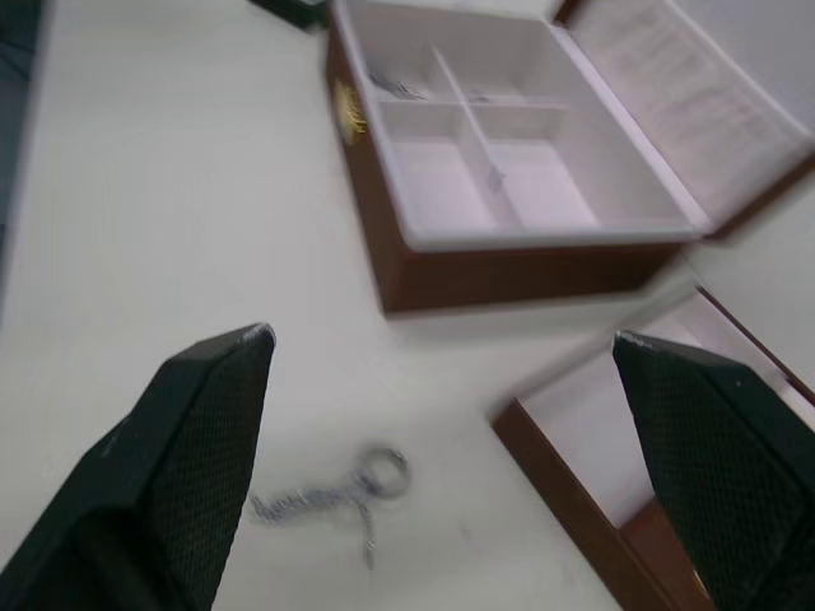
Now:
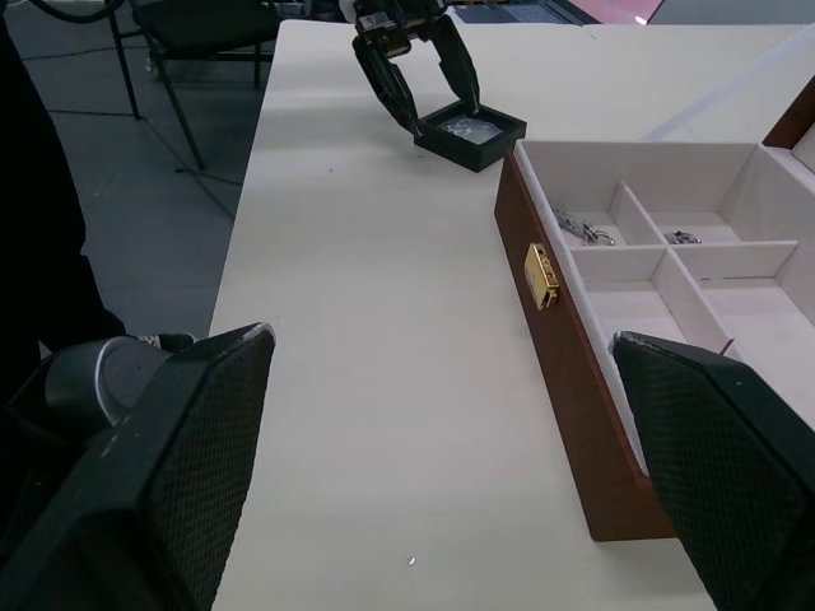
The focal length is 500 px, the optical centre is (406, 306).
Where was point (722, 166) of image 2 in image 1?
[517, 39]
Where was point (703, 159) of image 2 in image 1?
[501, 31]
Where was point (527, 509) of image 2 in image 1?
[332, 303]
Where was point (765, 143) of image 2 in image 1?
[553, 21]
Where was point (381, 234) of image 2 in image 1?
[206, 82]
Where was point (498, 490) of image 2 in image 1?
[309, 291]
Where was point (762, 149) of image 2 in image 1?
[546, 27]
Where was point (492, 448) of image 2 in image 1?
[305, 261]
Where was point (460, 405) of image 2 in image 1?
[279, 229]
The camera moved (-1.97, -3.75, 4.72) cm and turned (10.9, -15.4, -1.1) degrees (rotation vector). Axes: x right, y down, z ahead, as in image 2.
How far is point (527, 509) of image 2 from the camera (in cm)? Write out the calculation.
Same point in image 1: (332, 303)
Lens distortion: small
Corrected for the turn = (332, 303) rotated by (-10.9, 15.4, 1.1) degrees = (467, 399)
Parallax in y = 399 - 509 = -110 px
Pixels from centre = 399 - 306 = 93 px
Depth = (focal length * move down - pixels from centre * move ahead) / parallax = (500 * (-3.75) - 93 * 4.72) / (-110) = (-1875 - 438.96) / (-110) = -2313.96 / (-110) = 21.0 cm
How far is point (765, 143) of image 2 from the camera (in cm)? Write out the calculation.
Same point in image 1: (553, 21)
Lens distortion: too large to triangulate
Depth by eye: about 32.4 cm
